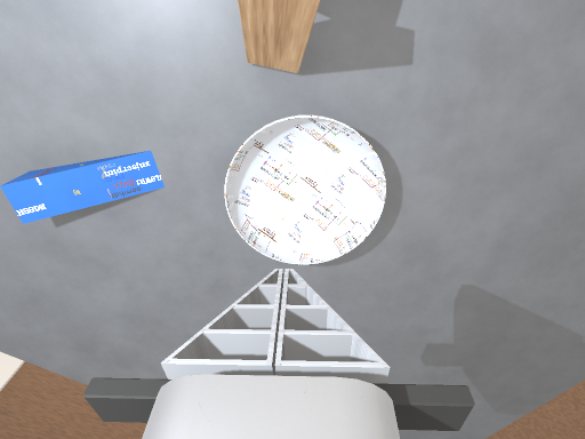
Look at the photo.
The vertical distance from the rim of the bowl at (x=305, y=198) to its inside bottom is 1.4 inches.
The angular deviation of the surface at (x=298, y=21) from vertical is 21 deg.
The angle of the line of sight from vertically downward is 28 deg.
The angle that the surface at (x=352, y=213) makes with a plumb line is 57 deg.
